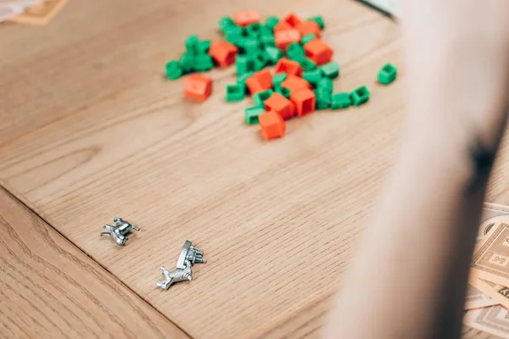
From the image, the width of the orange plastic cube near column 295, row 83 is estimated at 0.7 inches.
The depth of the orange plastic cube near column 295, row 83 is 23.4 inches.
